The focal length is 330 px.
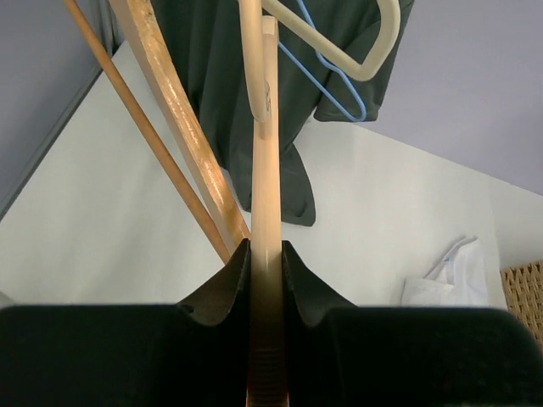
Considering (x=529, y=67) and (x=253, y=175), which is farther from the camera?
(x=529, y=67)

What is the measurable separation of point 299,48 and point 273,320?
0.369 metres

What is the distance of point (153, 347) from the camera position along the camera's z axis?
1.23 inches

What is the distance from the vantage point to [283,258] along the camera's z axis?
0.120 metres

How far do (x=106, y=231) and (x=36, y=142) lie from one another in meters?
0.198

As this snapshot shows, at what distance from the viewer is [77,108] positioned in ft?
1.948

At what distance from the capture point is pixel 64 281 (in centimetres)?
46.3

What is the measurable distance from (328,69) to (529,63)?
41.6 cm

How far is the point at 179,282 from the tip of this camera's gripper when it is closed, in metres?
0.396

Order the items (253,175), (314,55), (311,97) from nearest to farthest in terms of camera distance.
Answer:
(253,175), (314,55), (311,97)

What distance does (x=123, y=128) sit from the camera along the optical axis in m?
0.596

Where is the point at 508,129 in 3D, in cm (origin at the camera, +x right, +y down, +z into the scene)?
(50.4, -16.5, 69.9)

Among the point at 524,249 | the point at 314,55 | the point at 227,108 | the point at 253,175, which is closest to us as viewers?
the point at 253,175

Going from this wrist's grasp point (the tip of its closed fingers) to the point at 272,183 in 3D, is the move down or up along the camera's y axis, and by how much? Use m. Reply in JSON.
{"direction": "up", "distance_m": 0.029}

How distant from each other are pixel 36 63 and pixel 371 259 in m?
0.643

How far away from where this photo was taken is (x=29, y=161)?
526mm

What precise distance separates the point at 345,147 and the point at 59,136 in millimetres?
552

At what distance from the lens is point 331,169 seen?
691 mm

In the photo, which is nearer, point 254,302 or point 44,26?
point 254,302

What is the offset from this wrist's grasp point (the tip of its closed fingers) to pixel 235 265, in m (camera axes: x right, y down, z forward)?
(-0.010, 0.000, -0.040)

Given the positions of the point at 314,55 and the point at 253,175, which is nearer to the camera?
the point at 253,175

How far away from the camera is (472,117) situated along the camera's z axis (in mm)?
691

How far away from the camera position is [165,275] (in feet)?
1.656

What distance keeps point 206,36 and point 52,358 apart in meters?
0.523

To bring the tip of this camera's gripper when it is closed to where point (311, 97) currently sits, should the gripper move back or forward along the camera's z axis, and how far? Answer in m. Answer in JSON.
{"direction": "forward", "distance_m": 0.305}

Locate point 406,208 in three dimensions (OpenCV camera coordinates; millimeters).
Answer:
(285, 3, 703)

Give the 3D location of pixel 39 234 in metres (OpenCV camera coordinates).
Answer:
(-0.342, 0.041, 0.480)
